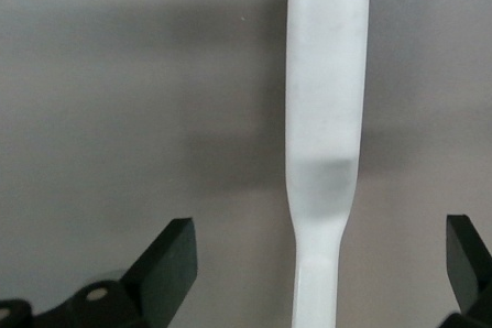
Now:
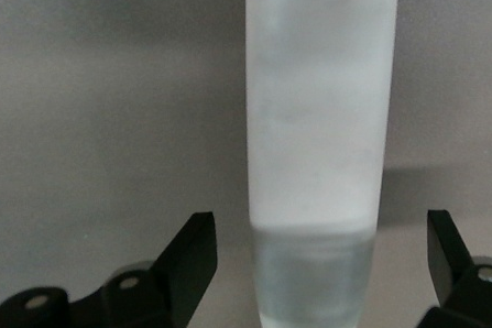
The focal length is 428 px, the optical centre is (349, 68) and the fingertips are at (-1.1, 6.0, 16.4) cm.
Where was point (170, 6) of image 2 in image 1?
[232, 28]
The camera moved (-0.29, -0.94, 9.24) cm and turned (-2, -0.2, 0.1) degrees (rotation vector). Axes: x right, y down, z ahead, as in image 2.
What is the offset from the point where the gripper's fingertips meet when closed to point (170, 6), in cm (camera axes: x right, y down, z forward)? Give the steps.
Match in image 1: (232, 28)
Lens distortion: small
Corrected for the turn = (232, 28) rotated by (2, 0.2, -0.1) degrees = (233, 13)
Parallax in x = 233 - 170 = 63 px
Pixels from centre = 233 - 349 = -116 px
Depth = (focal length * move right - pixels from centre * move ahead) / parallax = (428 * (-0.29) - (-116) * 9.24) / 63 = (-124.12 - (-1071.84)) / 63 = 947.72 / 63 = 15.0 cm
Right of the camera = (x - centre x) * depth / focal length = (170 - 349) * 15.0 / 428 = -6.3 cm
Down from the camera = (y - centre y) * depth / focal length = (6 - 68) * 15.0 / 428 = -2.2 cm
From the fingertips = (right, down, depth) - fingertips = (-6.3, -2.2, 15.0) - (-1.1, 6.0, 16.4) = (-5.2, -8.2, -1.4) cm
Between the fingers? no
